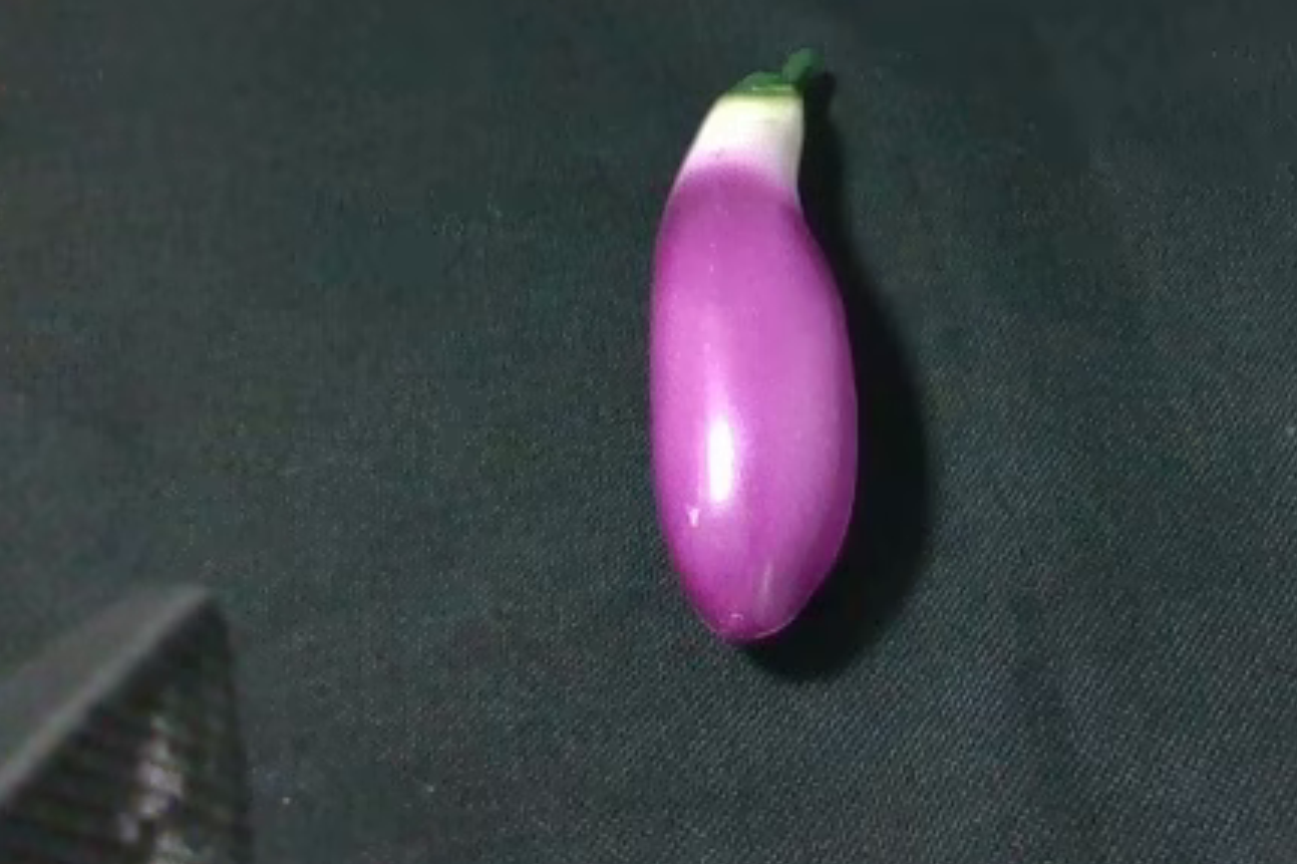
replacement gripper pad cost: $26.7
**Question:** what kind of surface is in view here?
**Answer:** It's a dark grey-green woven fabric.

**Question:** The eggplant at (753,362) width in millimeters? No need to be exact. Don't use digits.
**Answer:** Fifty millimetres

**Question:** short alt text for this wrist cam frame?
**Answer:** Toy-like purple eggplant on dark cloth

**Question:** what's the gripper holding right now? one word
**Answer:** Nothing

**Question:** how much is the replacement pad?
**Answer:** The replacement gripper pad costs $26.7.

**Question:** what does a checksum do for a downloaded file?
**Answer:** It lets you check that the file wasn't corrupted or changed in transfer.

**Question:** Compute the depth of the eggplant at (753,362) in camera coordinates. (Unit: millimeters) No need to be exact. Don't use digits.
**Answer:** Four hundred thirty-six millimetres

